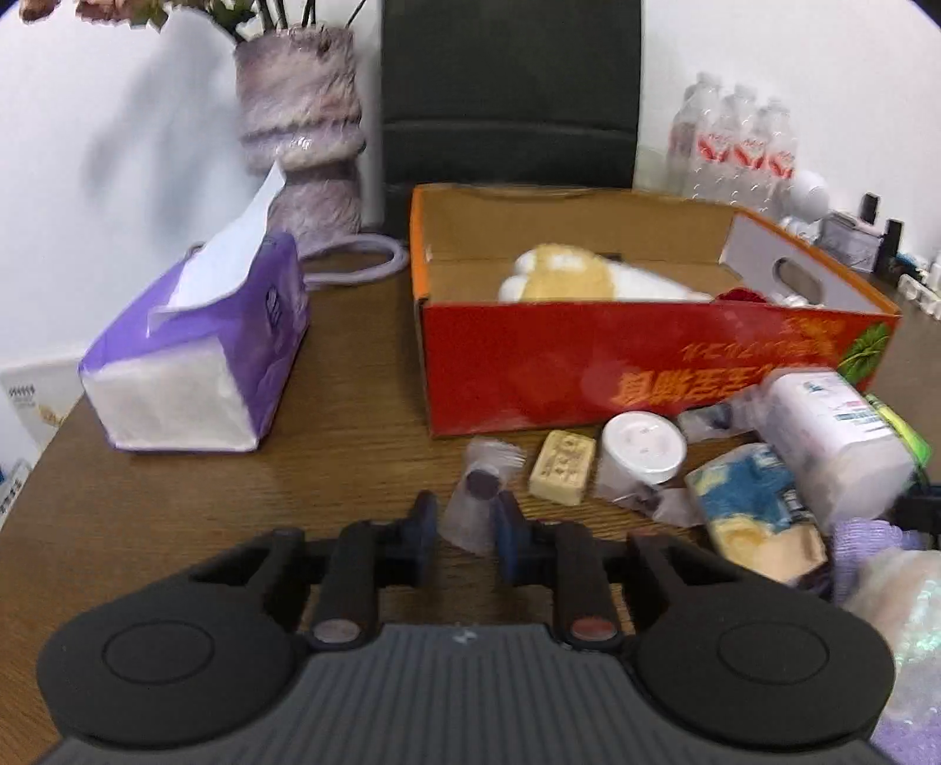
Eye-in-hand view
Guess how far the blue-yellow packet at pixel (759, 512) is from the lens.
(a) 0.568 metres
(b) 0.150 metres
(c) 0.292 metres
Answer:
b
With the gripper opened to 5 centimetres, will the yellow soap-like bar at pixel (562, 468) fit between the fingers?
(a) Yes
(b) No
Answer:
a
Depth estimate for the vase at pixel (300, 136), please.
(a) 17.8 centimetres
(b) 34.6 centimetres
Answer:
b
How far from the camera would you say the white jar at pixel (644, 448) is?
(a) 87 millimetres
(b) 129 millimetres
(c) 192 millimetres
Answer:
c
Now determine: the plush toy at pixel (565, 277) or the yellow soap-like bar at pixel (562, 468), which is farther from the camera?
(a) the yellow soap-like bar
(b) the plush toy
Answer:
b
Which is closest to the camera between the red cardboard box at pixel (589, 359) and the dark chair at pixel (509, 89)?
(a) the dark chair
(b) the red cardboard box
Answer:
b
